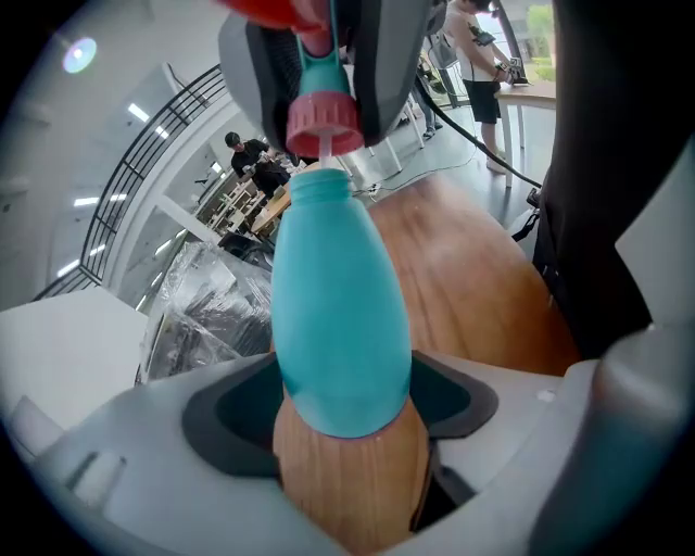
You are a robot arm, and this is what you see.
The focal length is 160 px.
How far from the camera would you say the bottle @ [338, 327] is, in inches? 2.2 in
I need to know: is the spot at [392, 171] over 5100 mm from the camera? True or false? False
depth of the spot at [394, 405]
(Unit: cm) 6.5 cm
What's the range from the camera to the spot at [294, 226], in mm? 62 mm
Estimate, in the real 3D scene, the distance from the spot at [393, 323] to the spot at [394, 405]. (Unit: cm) 4.4 cm
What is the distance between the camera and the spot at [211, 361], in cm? 34.5 cm
